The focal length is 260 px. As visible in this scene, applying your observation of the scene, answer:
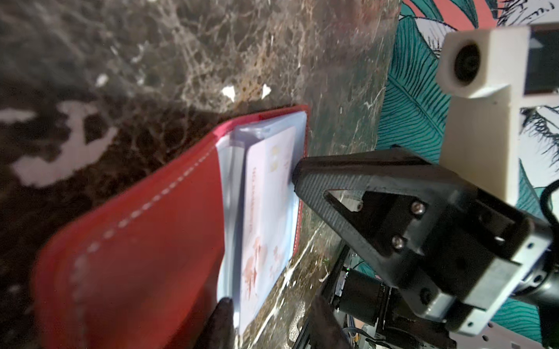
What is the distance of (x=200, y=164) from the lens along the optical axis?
85mm

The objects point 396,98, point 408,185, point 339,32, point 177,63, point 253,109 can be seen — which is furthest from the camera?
point 396,98

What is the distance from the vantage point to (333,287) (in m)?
0.394

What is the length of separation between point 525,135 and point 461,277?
544mm

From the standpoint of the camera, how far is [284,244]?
0.162 metres

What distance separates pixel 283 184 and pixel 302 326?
228 millimetres

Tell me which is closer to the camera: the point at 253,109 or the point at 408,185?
the point at 253,109

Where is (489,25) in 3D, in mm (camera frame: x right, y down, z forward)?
(386, -258, 484)

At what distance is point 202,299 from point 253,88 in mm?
81

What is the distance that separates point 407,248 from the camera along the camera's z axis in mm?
150

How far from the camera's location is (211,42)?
0.087 m

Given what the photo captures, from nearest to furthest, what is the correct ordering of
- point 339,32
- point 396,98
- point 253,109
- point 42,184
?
point 42,184 < point 253,109 < point 339,32 < point 396,98

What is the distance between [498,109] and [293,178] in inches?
4.34

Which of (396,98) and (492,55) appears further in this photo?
(396,98)

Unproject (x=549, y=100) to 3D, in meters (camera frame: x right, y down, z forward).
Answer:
(0.133, -0.035, 0.132)

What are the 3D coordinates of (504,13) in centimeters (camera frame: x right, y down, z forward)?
(40.2, -27.1, 47.0)

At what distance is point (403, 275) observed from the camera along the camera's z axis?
154mm

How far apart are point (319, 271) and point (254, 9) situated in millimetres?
290

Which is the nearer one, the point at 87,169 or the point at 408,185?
the point at 87,169

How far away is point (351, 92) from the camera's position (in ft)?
0.904

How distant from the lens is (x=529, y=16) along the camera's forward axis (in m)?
0.457

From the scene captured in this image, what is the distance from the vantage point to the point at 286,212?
0.152 m

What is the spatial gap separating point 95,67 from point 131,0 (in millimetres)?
18
